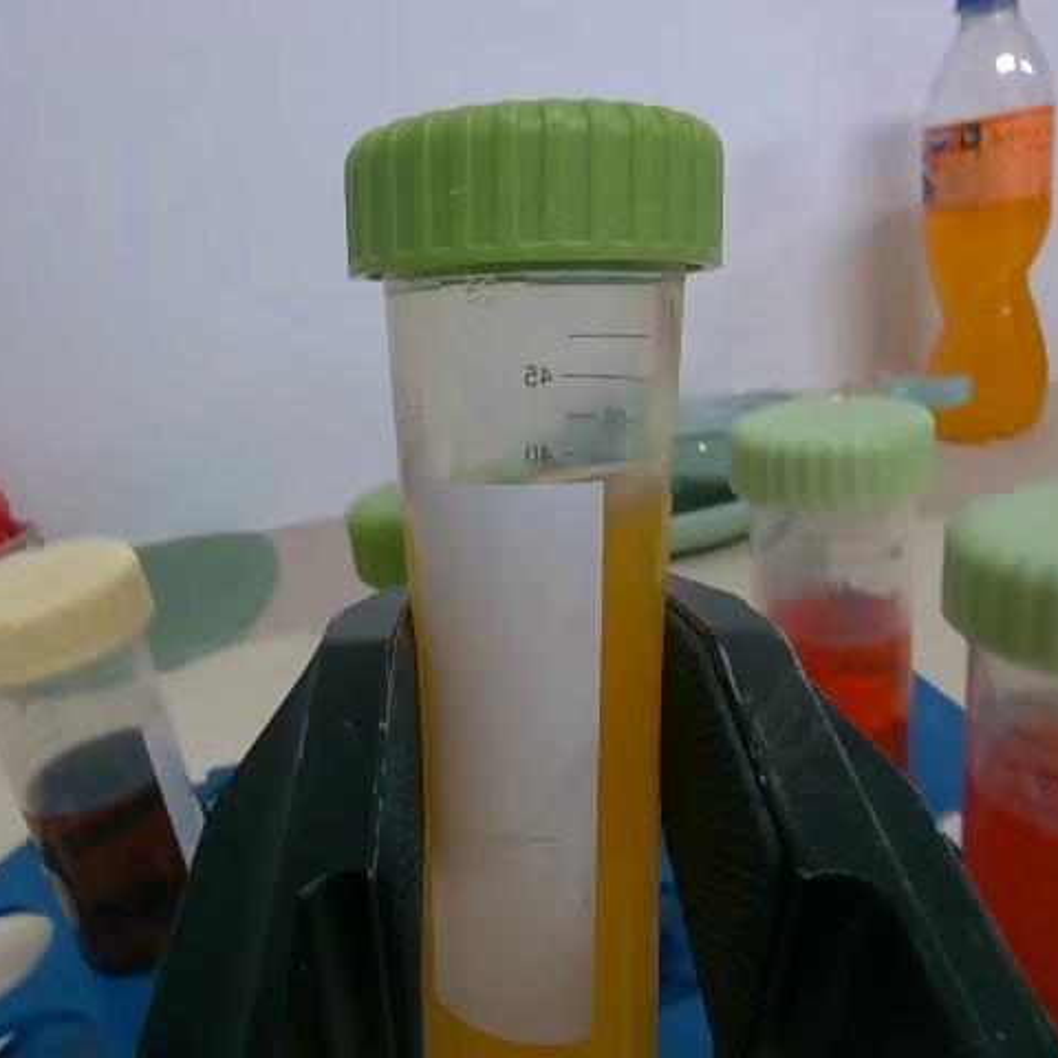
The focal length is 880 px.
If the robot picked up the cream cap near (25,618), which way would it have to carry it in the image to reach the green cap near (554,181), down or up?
up

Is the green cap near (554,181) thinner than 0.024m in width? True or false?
true

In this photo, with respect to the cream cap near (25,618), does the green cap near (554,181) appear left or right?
right

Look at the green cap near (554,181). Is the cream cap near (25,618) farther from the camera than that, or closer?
farther

